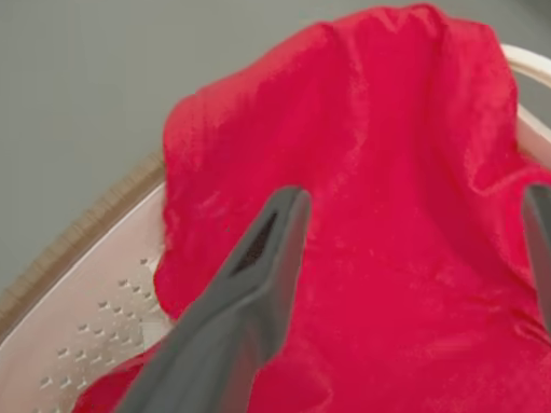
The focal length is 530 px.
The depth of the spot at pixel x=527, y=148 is 0.251 m.
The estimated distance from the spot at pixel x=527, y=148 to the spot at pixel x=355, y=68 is 0.099 m.
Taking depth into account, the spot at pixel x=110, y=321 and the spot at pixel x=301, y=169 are 0.117 m apart.
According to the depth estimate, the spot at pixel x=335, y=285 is 0.264 m from the camera.
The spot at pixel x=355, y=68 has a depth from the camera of 0.245 m.
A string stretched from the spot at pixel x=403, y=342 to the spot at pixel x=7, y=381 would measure 0.165 m.
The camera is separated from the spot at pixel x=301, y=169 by 0.267 m.
